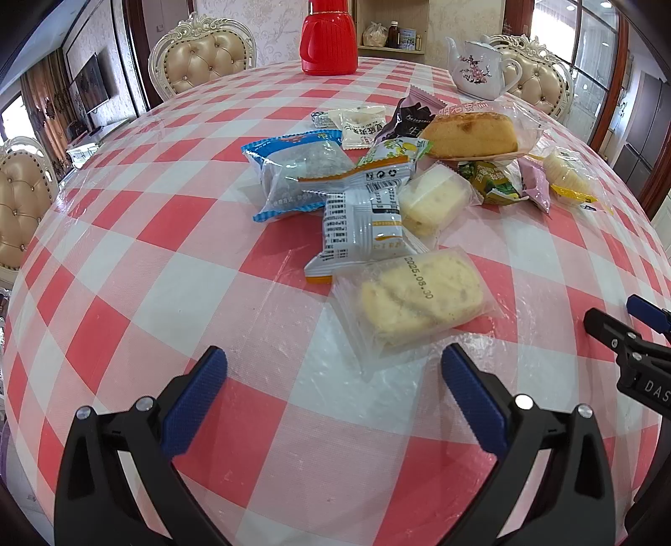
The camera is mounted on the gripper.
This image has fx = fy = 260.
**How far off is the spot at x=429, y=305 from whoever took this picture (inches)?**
4.4 in or so.

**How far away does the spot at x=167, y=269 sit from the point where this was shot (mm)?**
Roughly 147 mm.

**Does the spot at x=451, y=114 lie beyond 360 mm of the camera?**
no

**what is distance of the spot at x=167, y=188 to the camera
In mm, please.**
Around 204 mm.

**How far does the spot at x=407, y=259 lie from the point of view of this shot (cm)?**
12.5 cm or so.

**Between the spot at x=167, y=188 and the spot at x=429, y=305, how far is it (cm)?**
Straight line: 24.6 cm.

